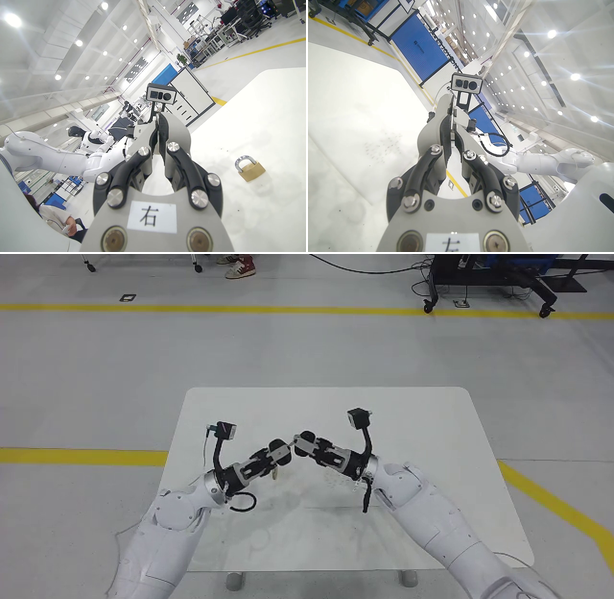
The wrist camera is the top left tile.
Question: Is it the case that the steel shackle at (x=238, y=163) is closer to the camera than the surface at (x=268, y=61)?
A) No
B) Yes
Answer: B)

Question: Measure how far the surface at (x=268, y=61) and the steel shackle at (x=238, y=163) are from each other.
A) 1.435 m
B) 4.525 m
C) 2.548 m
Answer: C)

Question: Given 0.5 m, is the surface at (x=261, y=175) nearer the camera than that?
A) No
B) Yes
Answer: B)

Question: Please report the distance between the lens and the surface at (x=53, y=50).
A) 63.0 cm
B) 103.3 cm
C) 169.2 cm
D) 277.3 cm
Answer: D)

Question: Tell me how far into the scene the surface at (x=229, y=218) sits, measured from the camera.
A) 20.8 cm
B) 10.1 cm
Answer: A)

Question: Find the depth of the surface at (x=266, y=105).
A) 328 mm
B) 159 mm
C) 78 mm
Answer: A)

